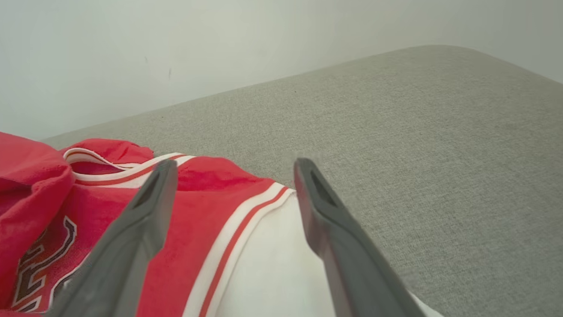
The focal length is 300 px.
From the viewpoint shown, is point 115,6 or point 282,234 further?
point 115,6

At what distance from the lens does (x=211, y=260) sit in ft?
0.519

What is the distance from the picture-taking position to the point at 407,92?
12.46 inches

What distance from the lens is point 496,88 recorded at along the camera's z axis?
31.0 cm

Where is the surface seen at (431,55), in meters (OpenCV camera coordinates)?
(0.197, -0.136, 0.403)

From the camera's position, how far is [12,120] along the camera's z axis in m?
0.499

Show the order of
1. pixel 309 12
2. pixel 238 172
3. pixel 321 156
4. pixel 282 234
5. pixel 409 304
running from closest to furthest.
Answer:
pixel 409 304
pixel 282 234
pixel 238 172
pixel 321 156
pixel 309 12

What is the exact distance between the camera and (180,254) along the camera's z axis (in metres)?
0.164

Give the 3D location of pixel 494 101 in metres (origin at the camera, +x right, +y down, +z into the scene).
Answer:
(0.195, -0.053, 0.289)

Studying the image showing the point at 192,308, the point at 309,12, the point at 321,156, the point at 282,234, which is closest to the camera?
the point at 192,308

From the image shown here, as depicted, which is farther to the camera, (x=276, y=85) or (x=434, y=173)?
(x=276, y=85)

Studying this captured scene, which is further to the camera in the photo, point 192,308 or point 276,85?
point 276,85

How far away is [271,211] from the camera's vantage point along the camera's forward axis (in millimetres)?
186

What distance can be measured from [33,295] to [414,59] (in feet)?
1.484

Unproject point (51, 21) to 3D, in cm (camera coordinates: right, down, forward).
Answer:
(-38.1, -22.6, 42.5)

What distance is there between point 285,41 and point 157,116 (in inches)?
11.25

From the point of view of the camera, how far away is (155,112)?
38.3 cm

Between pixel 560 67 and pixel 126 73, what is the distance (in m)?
0.919

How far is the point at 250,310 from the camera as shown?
0.503 feet

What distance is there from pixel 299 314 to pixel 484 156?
176mm

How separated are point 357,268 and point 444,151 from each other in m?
0.196

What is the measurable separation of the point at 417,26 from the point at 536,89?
1.041 feet

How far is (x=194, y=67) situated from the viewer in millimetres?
524
